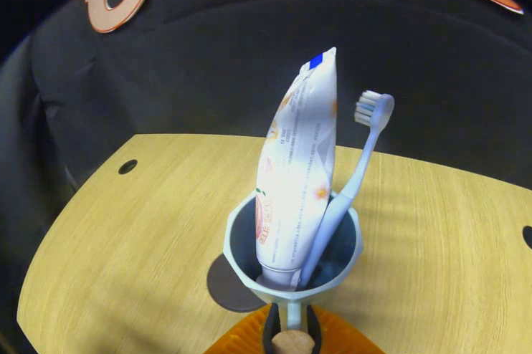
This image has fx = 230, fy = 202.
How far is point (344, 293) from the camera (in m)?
0.19
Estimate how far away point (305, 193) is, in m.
0.11
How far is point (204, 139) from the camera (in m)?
0.38
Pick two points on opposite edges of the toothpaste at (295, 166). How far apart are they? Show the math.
Real span ≈ 3.6 cm
Opposite edges: (259, 162), (332, 171)
Span in pixels = √((332 − 259)² + (171 − 162)²) = 74 px
